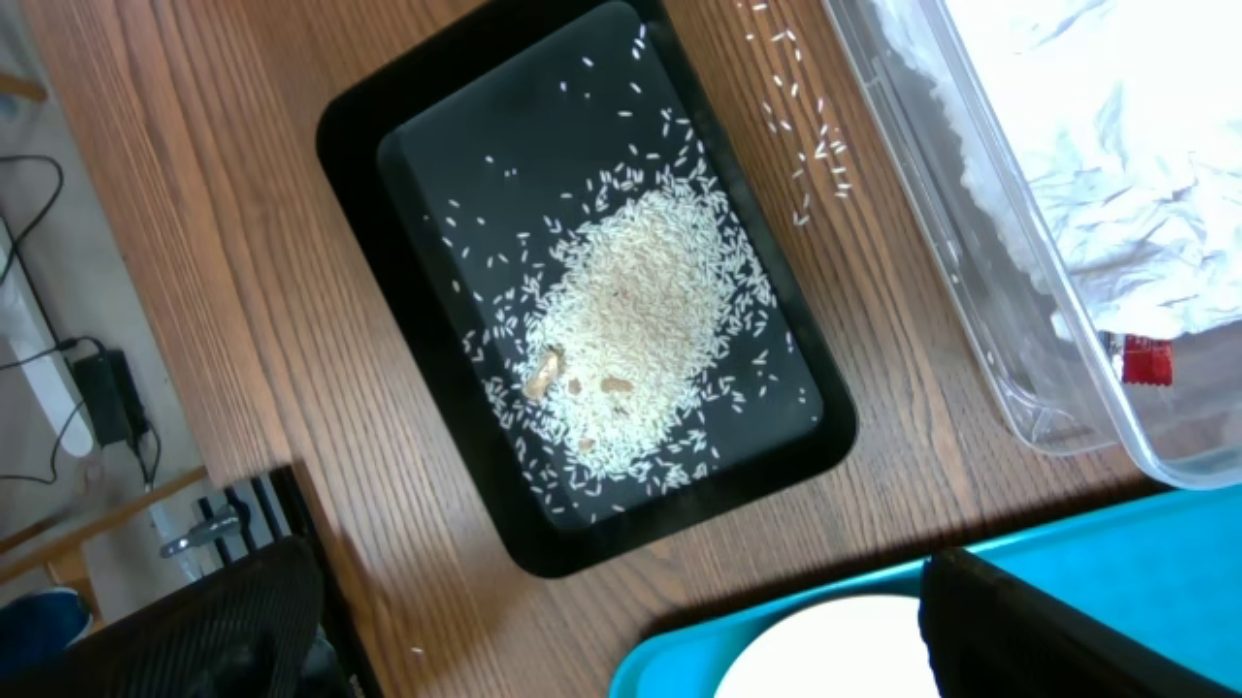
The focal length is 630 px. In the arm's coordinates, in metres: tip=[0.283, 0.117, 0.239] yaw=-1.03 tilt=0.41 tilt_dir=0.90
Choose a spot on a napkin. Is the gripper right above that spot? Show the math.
Napkin: pixel (1124, 175)
Going straight down, the gripper lands at: (690, 381)
Offset right in the image ~ 0.181 m
Offset up in the image ~ 0.097 m
Image right, in the arm's axes = (cos(yaw), sin(yaw)) = (cos(-1.03), sin(-1.03)) = (0.515, -0.857)
Image up, in the arm's axes = (-sin(yaw), cos(yaw)) = (0.857, 0.515)
Move = offset right * image right + offset up * image up = 0.181 * (0.515, -0.857) + 0.097 * (0.857, 0.515) = (0.176, -0.105) m
Target = tip + move = (0.283, 0.117) + (0.176, -0.105) = (0.459, 0.012) m
Distance to move = sqrt(0.176**2 + (-0.105)**2) = 0.205 m
Lined up (within 0.02 m)? 0.205 >= 0.02, so no
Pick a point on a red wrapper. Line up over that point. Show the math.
Red wrapper: pixel (1145, 359)
Going straight down, the gripper lands at: (690, 381)
Offset right in the image ~ 0.186 m
Offset up in the image ~ 0.021 m
Image right, in the arm's axes = (cos(yaw), sin(yaw)) = (cos(-1.03), sin(-1.03)) = (0.515, -0.857)
Image up, in the arm's axes = (-sin(yaw), cos(yaw)) = (0.857, 0.515)
Move = offset right * image right + offset up * image up = 0.186 * (0.515, -0.857) + 0.021 * (0.857, 0.515) = (0.114, -0.149) m
Target = tip + move = (0.283, 0.117) + (0.114, -0.149) = (0.397, -0.032) m
Distance to move = sqrt(0.114**2 + (-0.149)**2) = 0.188 m
Lined up before the move (within 0.02 m)? 0.188 >= 0.02, so no
